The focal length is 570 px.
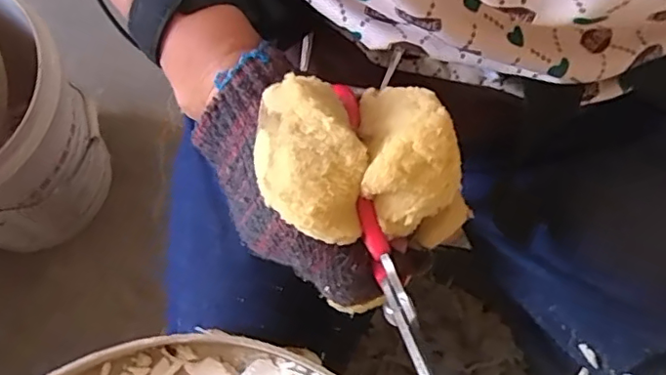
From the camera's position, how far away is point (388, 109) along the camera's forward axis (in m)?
0.235

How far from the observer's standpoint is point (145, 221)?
0.896 meters

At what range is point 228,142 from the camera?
0.887 feet

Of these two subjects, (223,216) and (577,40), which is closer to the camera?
(577,40)

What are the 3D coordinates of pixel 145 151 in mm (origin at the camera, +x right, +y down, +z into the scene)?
(-310, -59, 913)

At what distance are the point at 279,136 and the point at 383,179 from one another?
4.3 cm

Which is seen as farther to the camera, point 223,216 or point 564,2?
point 223,216

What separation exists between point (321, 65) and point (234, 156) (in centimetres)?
11.0

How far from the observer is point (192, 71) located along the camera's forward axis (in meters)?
0.275

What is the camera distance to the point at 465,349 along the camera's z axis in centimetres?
61.4

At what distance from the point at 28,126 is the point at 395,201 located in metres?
0.496

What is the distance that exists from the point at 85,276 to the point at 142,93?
12.55 inches

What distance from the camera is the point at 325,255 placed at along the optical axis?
9.92 inches

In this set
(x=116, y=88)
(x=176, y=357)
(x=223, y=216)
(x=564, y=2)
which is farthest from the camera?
(x=116, y=88)

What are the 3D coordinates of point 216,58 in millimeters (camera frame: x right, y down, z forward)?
(-56, -61, 267)

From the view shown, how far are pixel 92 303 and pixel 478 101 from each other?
0.674m

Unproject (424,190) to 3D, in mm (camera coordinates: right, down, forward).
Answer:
(33, 1, 222)

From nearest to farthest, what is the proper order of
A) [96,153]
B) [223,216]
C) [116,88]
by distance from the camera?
[223,216], [96,153], [116,88]

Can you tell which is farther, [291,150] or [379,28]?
[379,28]

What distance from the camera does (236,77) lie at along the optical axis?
0.264 m

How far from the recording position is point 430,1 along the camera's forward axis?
0.731 ft

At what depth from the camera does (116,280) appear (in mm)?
858

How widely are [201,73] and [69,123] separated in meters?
0.489
